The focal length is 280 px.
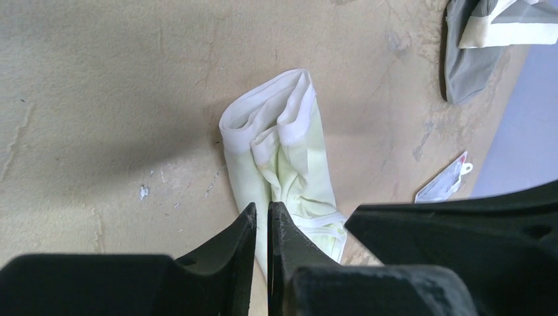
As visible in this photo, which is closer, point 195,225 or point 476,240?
point 476,240

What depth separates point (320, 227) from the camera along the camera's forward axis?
0.261m

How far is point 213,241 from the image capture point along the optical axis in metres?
0.094

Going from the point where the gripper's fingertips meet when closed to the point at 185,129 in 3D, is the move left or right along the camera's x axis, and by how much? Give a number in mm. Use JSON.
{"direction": "left", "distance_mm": 48}

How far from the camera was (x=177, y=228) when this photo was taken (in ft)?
0.595

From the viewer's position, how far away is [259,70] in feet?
0.592

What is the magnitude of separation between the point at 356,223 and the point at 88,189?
0.455 ft

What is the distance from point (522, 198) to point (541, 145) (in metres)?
0.606

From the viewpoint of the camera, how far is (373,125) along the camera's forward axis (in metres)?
0.286

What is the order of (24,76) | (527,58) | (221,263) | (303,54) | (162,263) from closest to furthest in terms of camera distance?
(162,263), (221,263), (24,76), (303,54), (527,58)

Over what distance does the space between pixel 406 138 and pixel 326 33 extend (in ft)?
0.633

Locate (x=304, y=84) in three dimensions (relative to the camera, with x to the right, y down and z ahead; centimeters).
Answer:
(1.4, -5.2, 19.3)

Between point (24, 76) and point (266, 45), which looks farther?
point (266, 45)

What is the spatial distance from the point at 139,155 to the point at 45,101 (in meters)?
0.046

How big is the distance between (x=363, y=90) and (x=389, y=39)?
2.07 inches

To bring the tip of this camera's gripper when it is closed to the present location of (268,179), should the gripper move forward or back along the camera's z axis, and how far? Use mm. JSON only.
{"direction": "forward", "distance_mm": 40}

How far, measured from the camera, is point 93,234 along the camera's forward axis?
5.89 inches

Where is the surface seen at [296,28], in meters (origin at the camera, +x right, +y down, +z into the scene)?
(0.009, -0.088, 0.188)

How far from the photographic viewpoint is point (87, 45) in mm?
122

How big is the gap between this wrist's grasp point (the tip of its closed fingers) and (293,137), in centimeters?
4.2

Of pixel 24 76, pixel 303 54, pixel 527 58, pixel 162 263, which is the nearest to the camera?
pixel 162 263

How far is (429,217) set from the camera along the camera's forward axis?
0.132m

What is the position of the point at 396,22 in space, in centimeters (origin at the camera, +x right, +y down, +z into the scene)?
(10.2, -12.5, 25.4)

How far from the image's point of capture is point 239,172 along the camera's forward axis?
182 millimetres

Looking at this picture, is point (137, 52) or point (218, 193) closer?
point (137, 52)

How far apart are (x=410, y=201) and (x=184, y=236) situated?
13.53 inches

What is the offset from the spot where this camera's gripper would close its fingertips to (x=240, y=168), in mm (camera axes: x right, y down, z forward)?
(-19, -20, 31)
